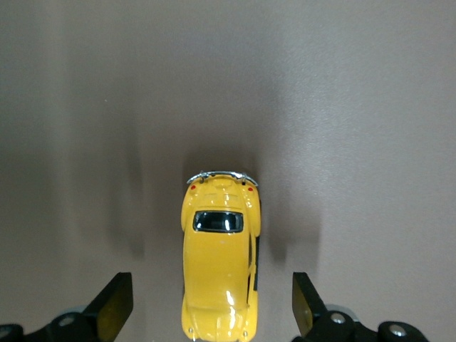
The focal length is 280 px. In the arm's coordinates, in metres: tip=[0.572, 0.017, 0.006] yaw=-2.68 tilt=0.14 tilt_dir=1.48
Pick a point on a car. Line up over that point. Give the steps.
Car: at (221, 215)
Going straight down, the gripper lands at: (212, 278)
Gap right in the image ≈ 0.008 m
Gap up in the image ≈ 0.044 m
Image right, in the arm's axes = (cos(yaw), sin(yaw)) = (cos(-2.68), sin(-2.68)) = (-0.895, -0.445)
Image up, in the arm's axes = (-sin(yaw), cos(yaw)) = (0.445, -0.895)
Move = gap right × image right + gap up × image up = 0.008 × (-0.895, -0.445) + 0.044 × (0.445, -0.895) = (0.012, -0.043) m
New position = tip + move = (0.572, 0.017) + (0.012, -0.043) = (0.584, -0.026) m
Length of the move = √(0.012² + (-0.043)²) = 0.045 m
Lined up already (within 0.02 m)? 0.045 ≥ 0.02, so no
